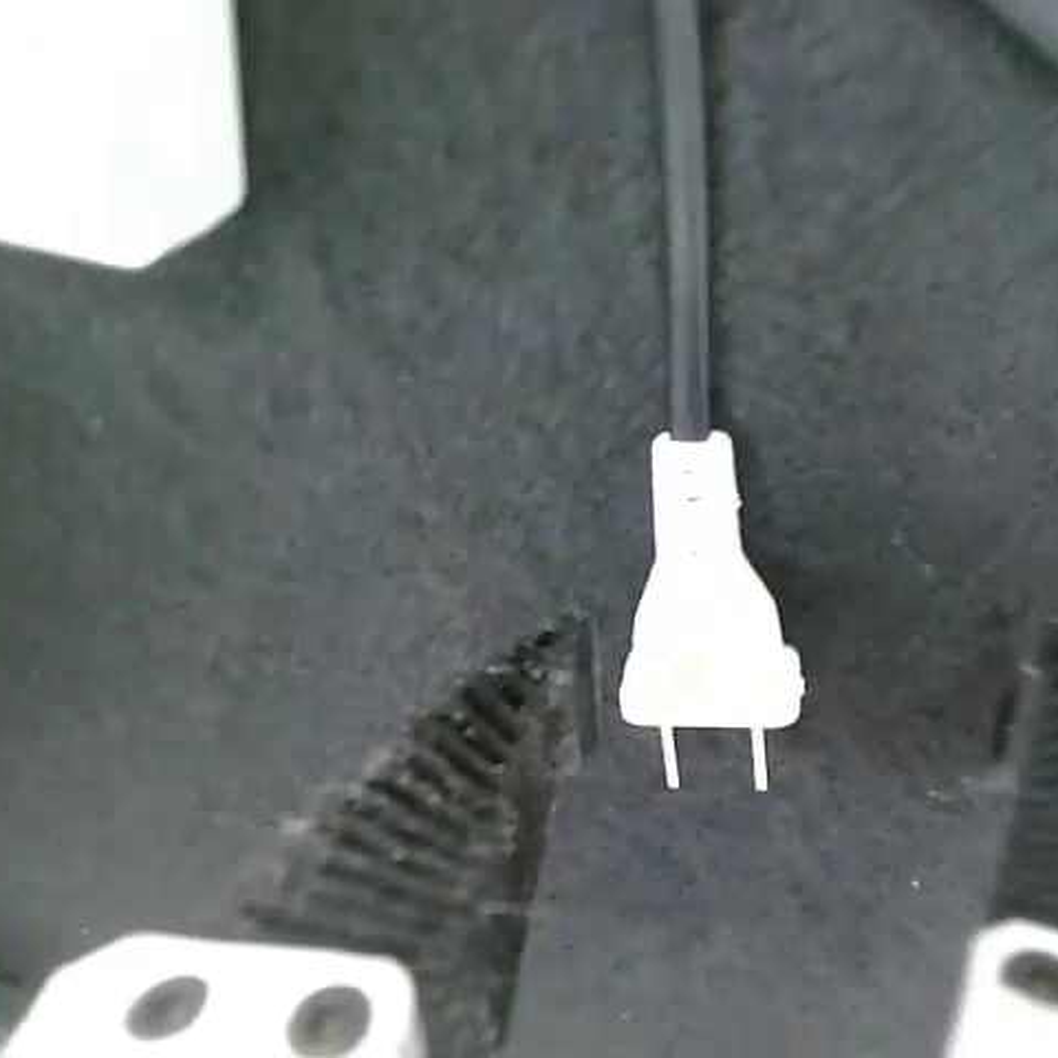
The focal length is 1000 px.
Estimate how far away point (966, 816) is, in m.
0.15
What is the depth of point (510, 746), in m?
0.10
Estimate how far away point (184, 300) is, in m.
0.12
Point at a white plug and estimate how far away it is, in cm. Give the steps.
Position in the image: (710, 662)
Edge pixels: (711, 727), (718, 434)
Apparent size = √((718 − 711)² + (727 − 434)²) = 293 px
Real size ≈ 3.7 cm
Distance from the camera = focal length × real size ÷ apparent size = 1000 × 3.7 ÷ 293 = 12.6 cm
